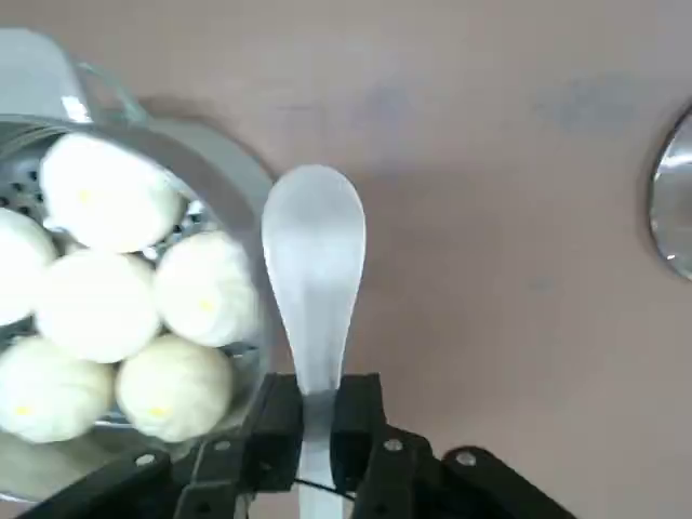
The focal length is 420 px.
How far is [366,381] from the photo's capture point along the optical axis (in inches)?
5.37

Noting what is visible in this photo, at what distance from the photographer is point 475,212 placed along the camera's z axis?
0.44 metres

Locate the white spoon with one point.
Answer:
(315, 271)

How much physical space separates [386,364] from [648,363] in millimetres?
326

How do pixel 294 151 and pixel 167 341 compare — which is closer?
pixel 167 341

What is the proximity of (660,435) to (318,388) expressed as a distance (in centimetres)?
61.5

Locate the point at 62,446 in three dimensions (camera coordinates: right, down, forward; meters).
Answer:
(-0.214, 0.136, 0.308)

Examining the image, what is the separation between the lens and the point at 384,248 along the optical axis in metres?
0.44

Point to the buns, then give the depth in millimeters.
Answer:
(207, 290), 258 millimeters

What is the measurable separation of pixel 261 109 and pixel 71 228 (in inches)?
8.19

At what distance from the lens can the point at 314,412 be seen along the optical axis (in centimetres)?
13.5

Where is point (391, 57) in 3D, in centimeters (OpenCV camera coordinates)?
(4.0, -19.2, 38.8)

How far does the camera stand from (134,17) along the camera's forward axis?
36.5 centimetres

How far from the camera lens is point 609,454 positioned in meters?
0.55

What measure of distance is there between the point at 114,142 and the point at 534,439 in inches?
22.20

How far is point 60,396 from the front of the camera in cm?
27.8

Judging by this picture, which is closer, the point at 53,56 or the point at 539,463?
the point at 53,56

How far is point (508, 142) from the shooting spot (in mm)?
417

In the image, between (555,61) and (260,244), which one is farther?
(555,61)
